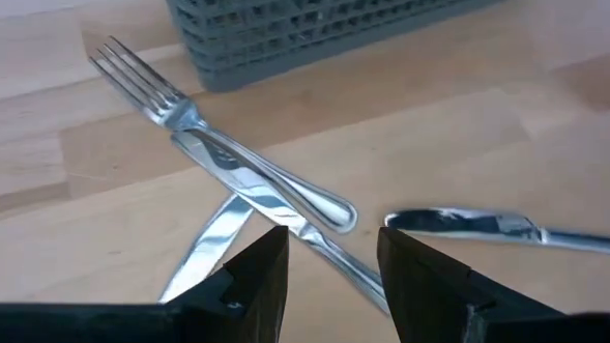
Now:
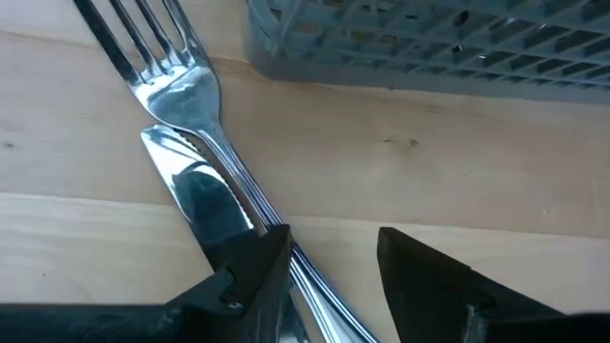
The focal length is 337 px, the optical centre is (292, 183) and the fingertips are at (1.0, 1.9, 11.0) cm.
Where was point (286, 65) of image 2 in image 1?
[222, 82]
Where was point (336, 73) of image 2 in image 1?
[254, 73]
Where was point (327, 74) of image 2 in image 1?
[249, 76]
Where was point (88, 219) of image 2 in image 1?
[161, 186]
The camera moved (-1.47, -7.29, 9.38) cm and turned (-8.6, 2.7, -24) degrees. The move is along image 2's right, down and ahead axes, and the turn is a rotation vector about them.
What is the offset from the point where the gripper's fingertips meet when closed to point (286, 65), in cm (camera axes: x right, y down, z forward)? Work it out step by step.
In image 1: (222, 82)
Lens distortion: small
Corrected for the turn = (222, 82) rotated by (8.6, -2.7, 24) degrees = (262, -1)
Parallax in y = -1 - 65 = -66 px
Pixels from centre = -1 - 183 = -184 px
Depth = (focal length * move down - pixels from centre * move ahead) / parallax = (337 * (-7.29) - (-184) * 9.38) / (-66) = (-2456.73 - (-1725.92)) / (-66) = -730.81 / (-66) = 11.1 cm
Right of the camera = (x - centre x) * depth / focal length = (286 - 292) * 11.1 / 337 = -0.2 cm
Down from the camera = (y - centre y) * depth / focal length = (65 - 183) * 11.1 / 337 = -3.9 cm
From the fingertips = (right, down, depth) - fingertips = (-0.2, -3.9, 11.1) - (1.0, 1.9, 11.0) = (-1.2, -5.8, 0.1) cm
If I closed now, would that point be between the fingertips? no
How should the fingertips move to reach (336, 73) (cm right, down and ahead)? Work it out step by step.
In image 1: (254, 73)
Lens distortion: small
Corrected for the turn = (254, 73) rotated by (8.6, -2.7, 24) degrees = (298, 5)
Parallax in y = 5 - 73 = -68 px
Pixels from centre = 5 - 183 = -178 px
Depth = (focal length * move down - pixels from centre * move ahead) / parallax = (337 * (-7.29) - (-178) * 9.38) / (-68) = (-2456.73 - (-1669.64)) / (-68) = -787.09 / (-68) = 11.6 cm
Right of the camera = (x - centre x) * depth / focal length = (336 - 292) * 11.6 / 337 = 1.5 cm
Down from the camera = (y - centre y) * depth / focal length = (73 - 183) * 11.6 / 337 = -3.8 cm
From the fingertips = (right, down, depth) - fingertips = (1.5, -3.8, 11.6) - (1.0, 1.9, 11.0) = (0.5, -5.7, 0.6) cm
If I closed now, would that point be between the fingertips? no
